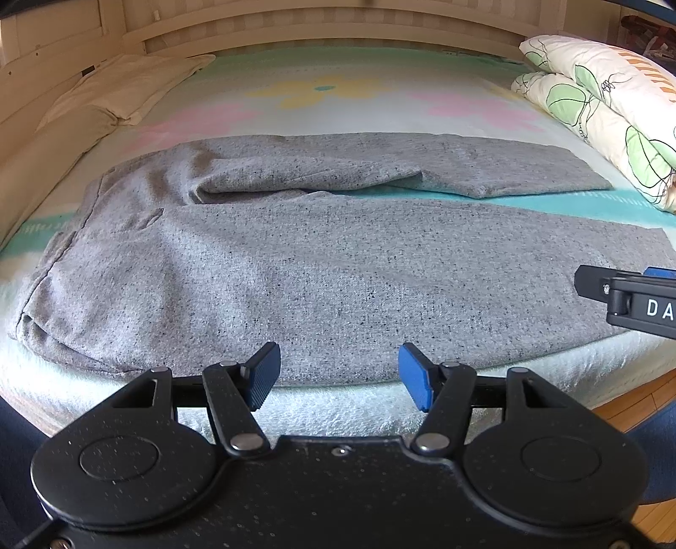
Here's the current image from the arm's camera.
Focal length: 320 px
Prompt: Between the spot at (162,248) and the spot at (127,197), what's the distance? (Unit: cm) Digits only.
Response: 13.5

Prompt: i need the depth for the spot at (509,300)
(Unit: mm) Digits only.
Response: 228

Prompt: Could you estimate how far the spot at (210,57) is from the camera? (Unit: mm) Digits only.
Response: 970

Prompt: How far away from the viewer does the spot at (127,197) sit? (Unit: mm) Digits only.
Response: 317

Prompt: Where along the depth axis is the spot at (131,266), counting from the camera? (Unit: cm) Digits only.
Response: 24.1

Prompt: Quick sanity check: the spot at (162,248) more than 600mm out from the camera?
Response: no

